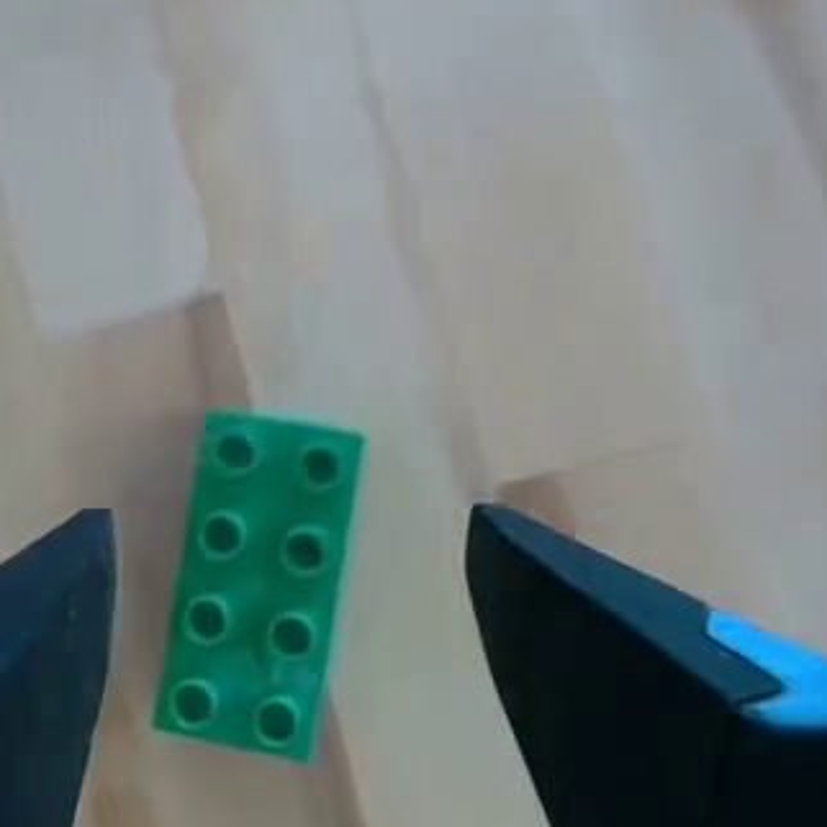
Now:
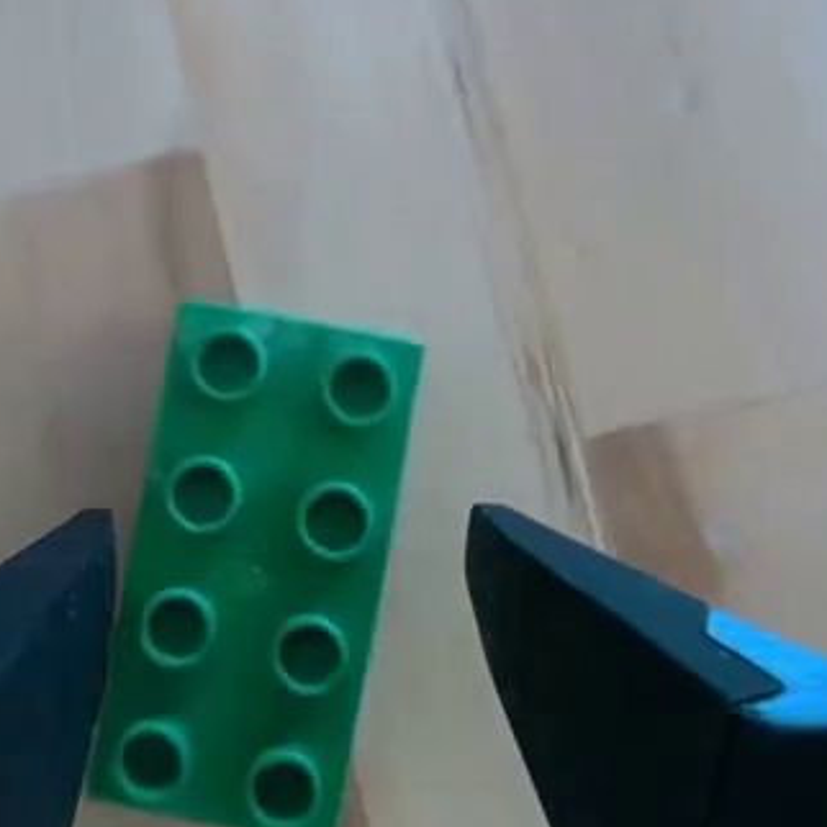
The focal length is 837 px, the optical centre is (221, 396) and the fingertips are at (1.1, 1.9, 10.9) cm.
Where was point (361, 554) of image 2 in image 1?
[322, 573]
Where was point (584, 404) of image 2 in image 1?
[492, 461]
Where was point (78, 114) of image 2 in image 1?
[136, 269]
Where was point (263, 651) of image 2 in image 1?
[261, 634]
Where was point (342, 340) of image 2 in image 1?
[308, 436]
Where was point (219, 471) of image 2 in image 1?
[231, 521]
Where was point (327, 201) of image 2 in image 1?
[310, 327]
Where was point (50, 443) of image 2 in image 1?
[123, 501]
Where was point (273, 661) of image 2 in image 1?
[268, 641]
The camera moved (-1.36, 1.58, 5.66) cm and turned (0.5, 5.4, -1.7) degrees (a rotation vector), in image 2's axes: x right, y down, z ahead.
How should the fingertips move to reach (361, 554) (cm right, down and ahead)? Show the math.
Match in image 1: (322, 573)
Lens distortion: small
Without the rotation = (322, 573) rotated by (-0.5, -5.4, 1.7) degrees = (237, 581)
Shift in x = 237 − 361 = -124 px
Pixels from centre = 237 − 221 = 16 px
Depth = (focal length × move right − pixels from centre × move ahead) / shift = (837 × (-1.36) − 16 × 5.66) / (-124) = (-1138.32 − 90.56) / (-124) = -1228.88 / (-124) = 9.9 cm
Right of the camera = (x − centre x) × depth / focal length = (361 − 221) × 9.9 / 837 = 1.7 cm
Down from the camera = (y − centre y) × depth / focal length = (554 − 396) × 9.9 / 837 = 1.9 cm
Offset = (right, down, depth) − fingertips = (1.7, 1.9, 9.9) − (1.1, 1.9, 10.9) = (0.6, 0.0, -1.0) cm
Between the fingers? yes
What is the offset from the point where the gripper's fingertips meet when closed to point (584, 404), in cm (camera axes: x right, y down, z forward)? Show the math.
Match in image 1: (492, 461)
Lens distortion: small
Without the rotation = (492, 461) rotated by (-0.5, -5.4, 1.7) degrees = (405, 473)
Shift in x = 405 − 584 = -179 px
Pixels from centre = 405 − 221 = 184 px
Depth = (focal length × move right − pixels from centre × move ahead) / shift = (837 × (-1.36) − 184 × 5.66) / (-179) = (-1138.32 − 1041.44) / (-179) = -2179.76 / (-179) = 12.2 cm
Right of the camera = (x − centre x) × depth / focal length = (584 − 221) × 12.2 / 837 = 5.3 cm
Down from the camera = (y − centre y) × depth / focal length = (404 − 396) × 12.2 / 837 = 0.1 cm
Offset = (right, down, depth) − fingertips = (5.3, 0.1, 12.2) − (1.1, 1.9, 10.9) = (4.2, -1.8, 1.3) cm
Between the fingers? no
